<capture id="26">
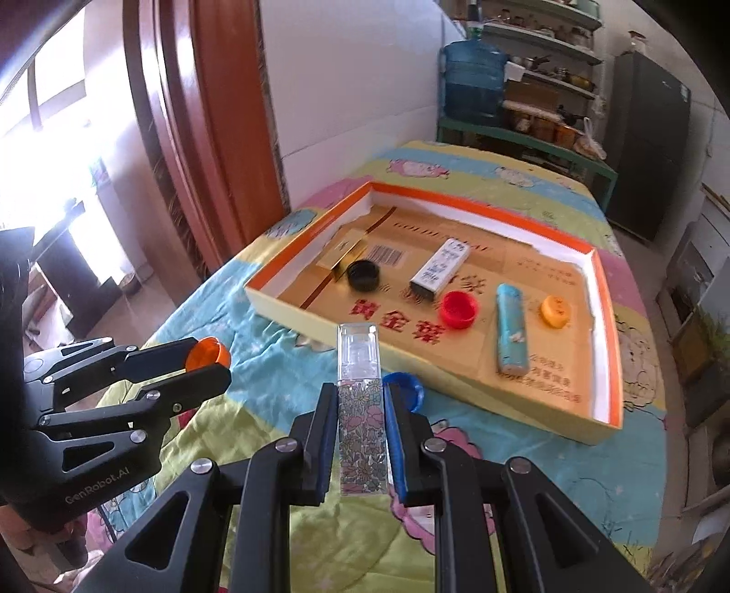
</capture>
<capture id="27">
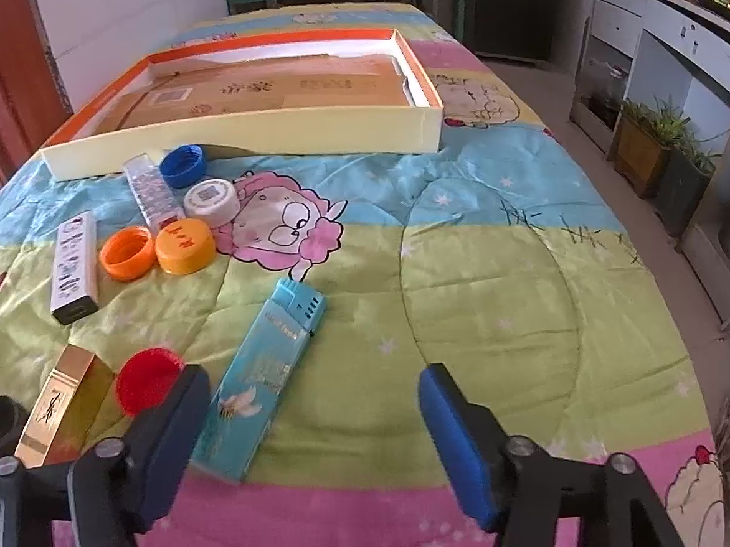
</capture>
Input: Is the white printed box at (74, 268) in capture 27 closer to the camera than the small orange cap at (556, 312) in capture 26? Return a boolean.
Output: True
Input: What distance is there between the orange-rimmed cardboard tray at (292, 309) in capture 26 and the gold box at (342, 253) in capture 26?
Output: About 8.4 cm.
